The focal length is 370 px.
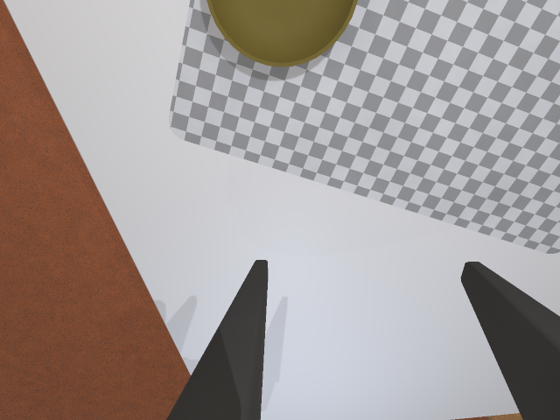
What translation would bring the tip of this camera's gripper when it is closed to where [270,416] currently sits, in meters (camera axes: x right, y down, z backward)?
(-0.043, 0.299, -0.446)

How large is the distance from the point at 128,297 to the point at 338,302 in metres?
1.42

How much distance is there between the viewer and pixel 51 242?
148.5 centimetres

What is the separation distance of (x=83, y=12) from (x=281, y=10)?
0.16 m

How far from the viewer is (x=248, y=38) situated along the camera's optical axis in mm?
290

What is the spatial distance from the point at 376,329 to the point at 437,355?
0.10 m

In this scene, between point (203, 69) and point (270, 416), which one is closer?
point (203, 69)

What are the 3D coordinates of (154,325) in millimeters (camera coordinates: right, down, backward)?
(-582, 533, -1715)

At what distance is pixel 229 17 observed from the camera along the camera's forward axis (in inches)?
11.09

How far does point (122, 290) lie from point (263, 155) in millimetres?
1481

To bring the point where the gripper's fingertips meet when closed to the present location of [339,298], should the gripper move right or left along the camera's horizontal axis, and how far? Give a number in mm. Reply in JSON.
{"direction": "right", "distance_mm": 42}

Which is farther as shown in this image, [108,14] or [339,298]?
[339,298]

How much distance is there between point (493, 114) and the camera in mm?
330

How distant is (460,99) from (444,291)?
227 mm

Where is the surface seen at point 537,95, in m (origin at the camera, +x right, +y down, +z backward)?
(0.224, -0.099, -0.322)

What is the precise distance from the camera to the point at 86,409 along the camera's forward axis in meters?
2.06

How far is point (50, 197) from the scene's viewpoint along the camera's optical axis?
137.9 cm

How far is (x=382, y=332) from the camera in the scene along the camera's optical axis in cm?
47.3

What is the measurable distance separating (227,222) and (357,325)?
0.710 feet

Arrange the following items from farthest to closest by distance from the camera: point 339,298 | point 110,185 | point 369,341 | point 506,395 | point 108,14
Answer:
1. point 506,395
2. point 369,341
3. point 339,298
4. point 110,185
5. point 108,14

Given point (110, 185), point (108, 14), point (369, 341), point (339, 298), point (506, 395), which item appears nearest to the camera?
point (108, 14)

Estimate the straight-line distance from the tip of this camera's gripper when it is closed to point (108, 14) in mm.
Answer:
295

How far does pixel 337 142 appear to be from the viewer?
1.132ft

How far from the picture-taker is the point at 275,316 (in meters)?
0.46

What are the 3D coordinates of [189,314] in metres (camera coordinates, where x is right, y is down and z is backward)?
(-0.113, 0.130, -0.461)

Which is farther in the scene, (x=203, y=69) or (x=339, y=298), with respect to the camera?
(x=339, y=298)

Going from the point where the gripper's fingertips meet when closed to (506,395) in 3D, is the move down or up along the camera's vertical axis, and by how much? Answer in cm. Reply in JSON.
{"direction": "down", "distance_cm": 24.9}
